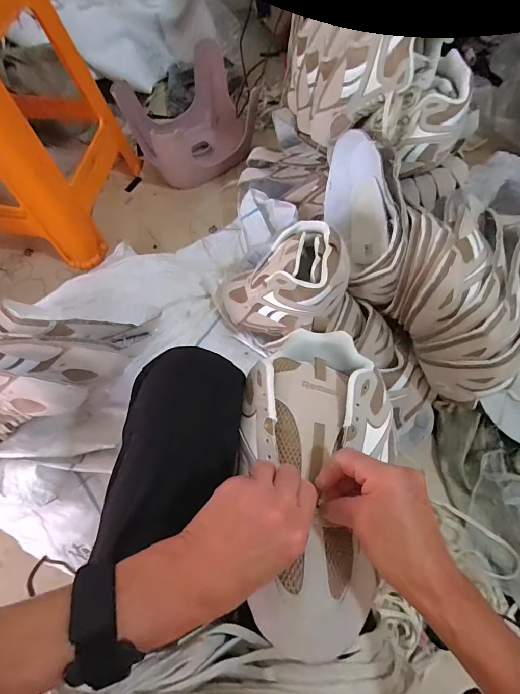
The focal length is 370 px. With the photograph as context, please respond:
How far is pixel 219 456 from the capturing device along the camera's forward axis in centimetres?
31.5

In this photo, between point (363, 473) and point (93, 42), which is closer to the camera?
point (363, 473)

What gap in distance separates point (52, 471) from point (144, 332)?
0.817ft

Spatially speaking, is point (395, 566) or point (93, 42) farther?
point (93, 42)

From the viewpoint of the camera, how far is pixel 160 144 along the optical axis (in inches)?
31.72

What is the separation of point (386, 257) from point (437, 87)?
0.29 metres

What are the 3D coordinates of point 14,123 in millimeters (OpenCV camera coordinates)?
(-424, -384, 642)

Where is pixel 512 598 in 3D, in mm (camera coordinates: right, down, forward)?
(399, 399, 591)

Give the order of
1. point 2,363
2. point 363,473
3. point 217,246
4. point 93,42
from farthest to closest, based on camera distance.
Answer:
point 93,42, point 217,246, point 2,363, point 363,473

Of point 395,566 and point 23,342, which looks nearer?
point 395,566

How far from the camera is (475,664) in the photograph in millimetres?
208

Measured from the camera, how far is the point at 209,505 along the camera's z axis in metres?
0.25

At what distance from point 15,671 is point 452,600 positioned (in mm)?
238

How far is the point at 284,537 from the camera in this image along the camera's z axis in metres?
0.23

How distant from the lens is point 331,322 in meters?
0.64

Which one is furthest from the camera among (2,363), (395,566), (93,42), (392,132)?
(93,42)

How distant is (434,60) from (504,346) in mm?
442

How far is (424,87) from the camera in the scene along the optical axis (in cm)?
58.4

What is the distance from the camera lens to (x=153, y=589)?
0.691 ft

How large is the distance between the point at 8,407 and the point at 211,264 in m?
0.47

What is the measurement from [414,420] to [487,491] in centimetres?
15.6

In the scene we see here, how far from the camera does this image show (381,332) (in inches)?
25.08

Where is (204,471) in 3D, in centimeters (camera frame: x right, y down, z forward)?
(-4.5, 10.1, 30.4)
